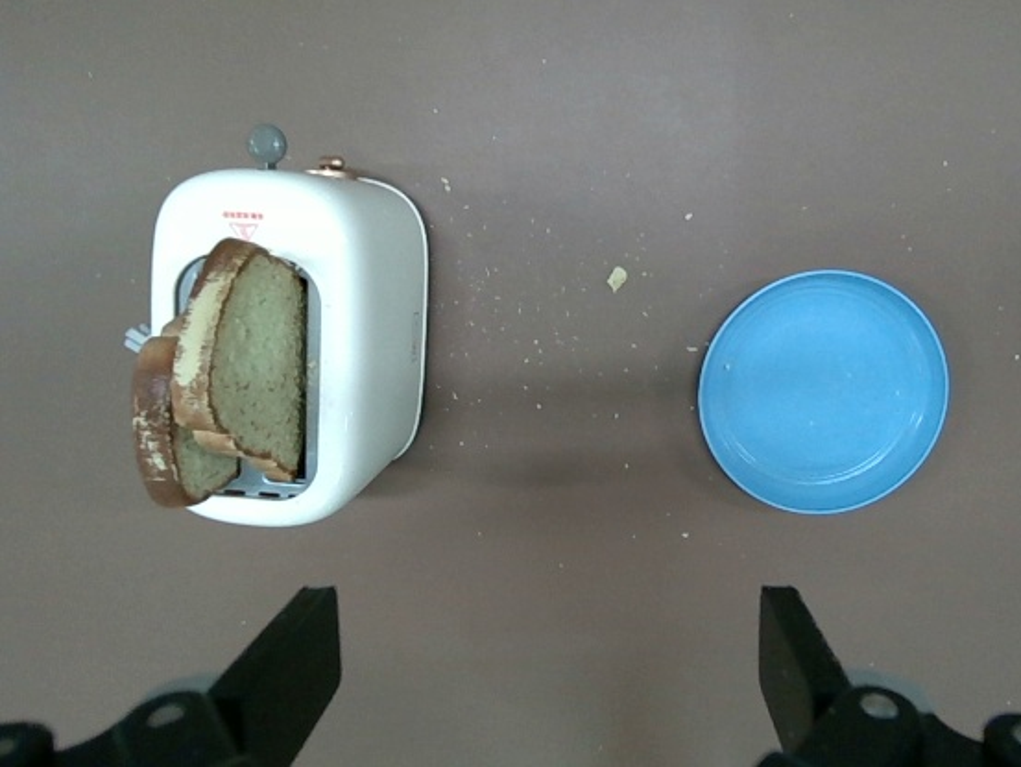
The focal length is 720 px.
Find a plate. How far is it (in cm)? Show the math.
Location: (822, 389)
Edges: (700, 391), (948, 391)
Size in the image = 948 − 700 = 248 px
True size ≈ 19.7 cm
Distance from the camera = focal length × true size / size in the image = 720 × 19.7 / 248 = 57.2 cm
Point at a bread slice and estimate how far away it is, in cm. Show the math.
Location: (240, 383)
Edges: (236, 454), (243, 243)
Size in the image = √((243 − 236)² + (454 − 243)²) = 211 px
True size ≈ 11.0 cm
Distance from the camera = focal length × true size / size in the image = 720 × 11.0 / 211 = 37.5 cm
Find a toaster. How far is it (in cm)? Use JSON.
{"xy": [351, 231], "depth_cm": 43.3}
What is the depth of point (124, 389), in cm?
60.5
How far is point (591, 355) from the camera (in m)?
0.59
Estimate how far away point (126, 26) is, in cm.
56.1
